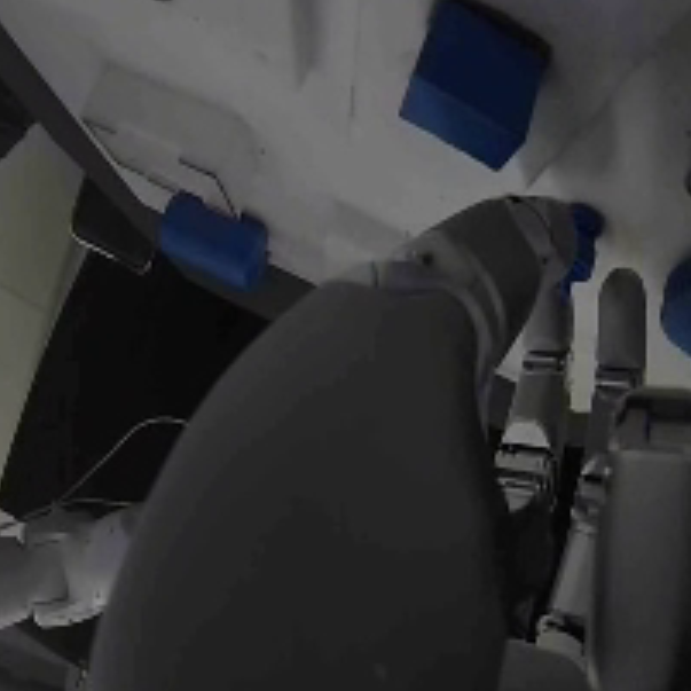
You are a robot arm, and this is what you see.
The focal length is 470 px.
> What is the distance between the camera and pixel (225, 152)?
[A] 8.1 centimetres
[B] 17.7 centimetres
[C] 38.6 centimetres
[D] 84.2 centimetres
B
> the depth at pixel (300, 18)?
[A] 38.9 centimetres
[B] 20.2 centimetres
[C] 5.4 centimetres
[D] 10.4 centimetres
D
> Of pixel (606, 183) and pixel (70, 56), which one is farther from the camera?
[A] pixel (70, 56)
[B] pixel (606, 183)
A
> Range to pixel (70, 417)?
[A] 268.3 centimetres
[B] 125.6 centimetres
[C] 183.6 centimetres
C
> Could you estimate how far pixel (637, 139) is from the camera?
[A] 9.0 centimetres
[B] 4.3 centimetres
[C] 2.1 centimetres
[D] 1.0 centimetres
A
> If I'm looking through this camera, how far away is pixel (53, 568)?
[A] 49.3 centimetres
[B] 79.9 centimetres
A
